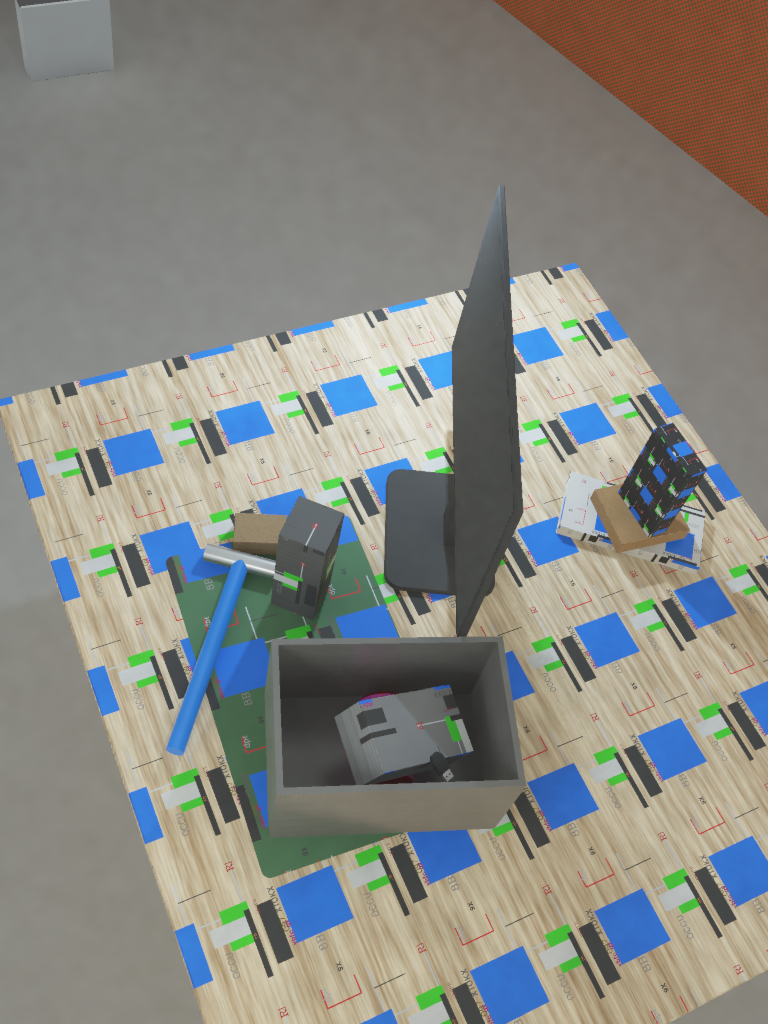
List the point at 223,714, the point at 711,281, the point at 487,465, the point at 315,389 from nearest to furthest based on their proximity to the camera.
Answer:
the point at 487,465, the point at 223,714, the point at 315,389, the point at 711,281

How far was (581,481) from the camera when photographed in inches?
69.23

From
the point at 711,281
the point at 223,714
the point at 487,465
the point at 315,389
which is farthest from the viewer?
the point at 711,281

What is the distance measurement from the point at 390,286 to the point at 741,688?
1.92 m

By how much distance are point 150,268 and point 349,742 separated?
2.12m

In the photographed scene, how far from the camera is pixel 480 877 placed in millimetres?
1407

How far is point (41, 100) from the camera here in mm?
3447

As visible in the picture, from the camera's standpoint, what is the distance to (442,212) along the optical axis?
343.1cm

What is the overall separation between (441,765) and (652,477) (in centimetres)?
56.5

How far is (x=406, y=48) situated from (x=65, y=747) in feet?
9.09

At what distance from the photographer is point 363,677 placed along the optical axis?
146.5cm

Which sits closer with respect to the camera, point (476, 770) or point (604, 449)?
point (476, 770)

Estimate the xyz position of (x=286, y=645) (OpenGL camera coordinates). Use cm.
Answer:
(-12.3, -16.8, -136.3)

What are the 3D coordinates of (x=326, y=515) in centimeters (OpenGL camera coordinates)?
(-7.7, -0.5, -144.9)

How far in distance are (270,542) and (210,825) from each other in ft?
1.36

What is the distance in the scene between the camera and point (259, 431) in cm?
174.8

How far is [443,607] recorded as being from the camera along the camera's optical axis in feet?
5.31

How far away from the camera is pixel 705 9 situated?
3456 mm

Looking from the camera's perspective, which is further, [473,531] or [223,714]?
[223,714]

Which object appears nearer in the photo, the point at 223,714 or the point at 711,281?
the point at 223,714

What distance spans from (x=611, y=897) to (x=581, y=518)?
0.58 metres

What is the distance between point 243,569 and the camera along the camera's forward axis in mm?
1579

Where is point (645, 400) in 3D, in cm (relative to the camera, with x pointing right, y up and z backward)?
(46.0, 19.6, -190.6)
